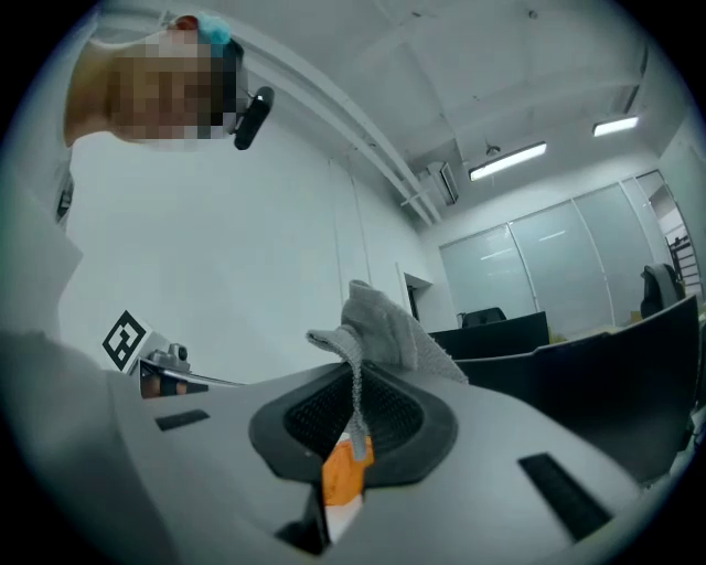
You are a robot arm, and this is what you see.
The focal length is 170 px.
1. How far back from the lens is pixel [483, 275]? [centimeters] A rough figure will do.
220 cm
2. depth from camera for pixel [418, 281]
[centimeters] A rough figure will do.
237 cm
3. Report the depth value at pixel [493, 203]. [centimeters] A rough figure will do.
214 cm
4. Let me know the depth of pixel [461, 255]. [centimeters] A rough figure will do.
246 cm
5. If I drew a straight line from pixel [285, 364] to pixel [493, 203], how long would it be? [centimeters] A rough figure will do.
336 cm
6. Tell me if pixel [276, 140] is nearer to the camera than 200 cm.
yes
